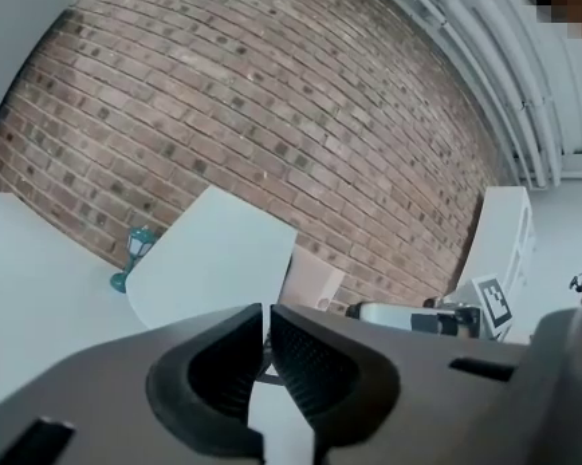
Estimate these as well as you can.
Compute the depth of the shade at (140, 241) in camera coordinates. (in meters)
0.419m, roughly.
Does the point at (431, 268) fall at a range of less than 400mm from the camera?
nope
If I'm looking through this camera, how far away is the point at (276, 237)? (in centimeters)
27.0cm from the camera.
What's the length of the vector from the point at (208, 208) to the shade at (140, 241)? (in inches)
About 13.3in, straight-line.
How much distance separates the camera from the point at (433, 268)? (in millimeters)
About 992mm from the camera.
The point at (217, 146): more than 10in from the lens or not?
yep
